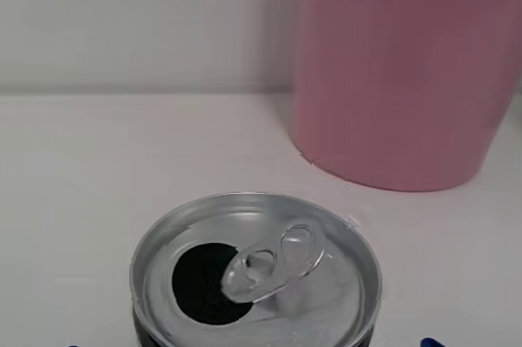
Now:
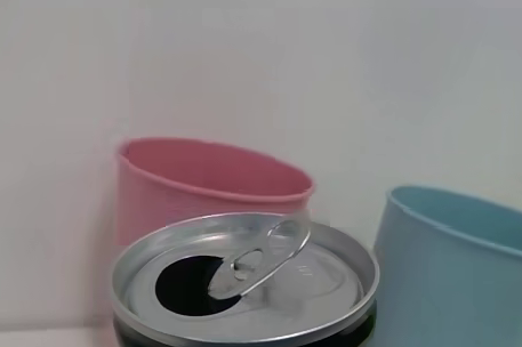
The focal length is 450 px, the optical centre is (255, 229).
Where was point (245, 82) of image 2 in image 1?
out of view
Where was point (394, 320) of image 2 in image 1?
out of view
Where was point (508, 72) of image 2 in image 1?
out of view
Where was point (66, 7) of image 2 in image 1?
out of view
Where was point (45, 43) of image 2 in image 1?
out of view
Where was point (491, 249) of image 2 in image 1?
out of view
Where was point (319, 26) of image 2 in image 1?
out of view
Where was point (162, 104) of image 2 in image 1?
out of view
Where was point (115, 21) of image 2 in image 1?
out of view
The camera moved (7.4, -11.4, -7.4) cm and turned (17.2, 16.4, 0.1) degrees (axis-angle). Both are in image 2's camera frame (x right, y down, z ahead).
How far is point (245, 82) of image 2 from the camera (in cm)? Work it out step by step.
Same point in image 1: out of view, so can't triangulate
Depth by eye ≈ 45.6 cm
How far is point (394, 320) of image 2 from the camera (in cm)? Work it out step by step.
Same point in image 1: out of view, so can't triangulate
Depth by eye ≈ 37.0 cm
